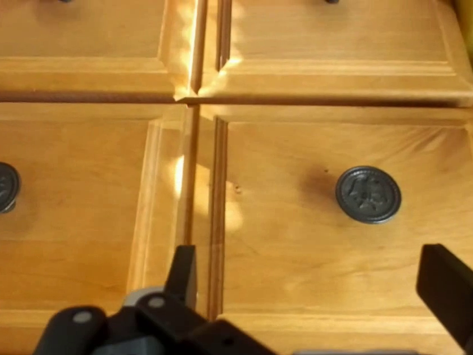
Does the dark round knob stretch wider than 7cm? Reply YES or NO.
NO

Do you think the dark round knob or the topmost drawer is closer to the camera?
The dark round knob

